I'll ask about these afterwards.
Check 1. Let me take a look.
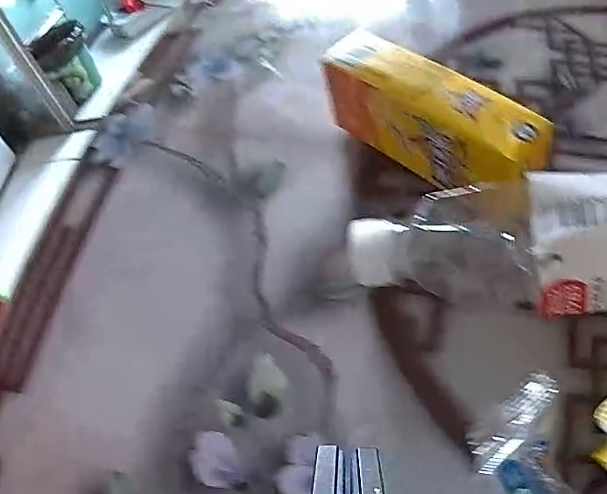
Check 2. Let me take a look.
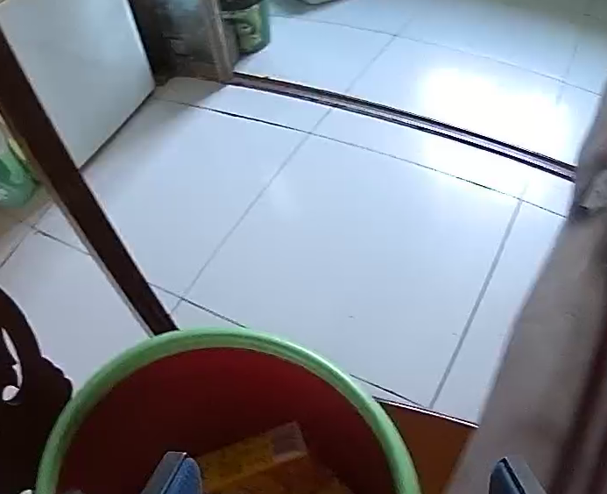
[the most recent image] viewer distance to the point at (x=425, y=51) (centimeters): 168
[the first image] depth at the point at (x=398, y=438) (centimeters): 23
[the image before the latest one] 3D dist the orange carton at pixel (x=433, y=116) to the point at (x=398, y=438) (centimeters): 16
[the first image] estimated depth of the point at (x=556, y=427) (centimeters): 21
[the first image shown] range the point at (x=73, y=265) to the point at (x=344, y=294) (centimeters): 19
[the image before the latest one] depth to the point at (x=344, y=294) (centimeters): 28
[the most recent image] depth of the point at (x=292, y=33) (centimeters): 184
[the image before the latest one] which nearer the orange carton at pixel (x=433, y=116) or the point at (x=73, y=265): orange carton at pixel (x=433, y=116)
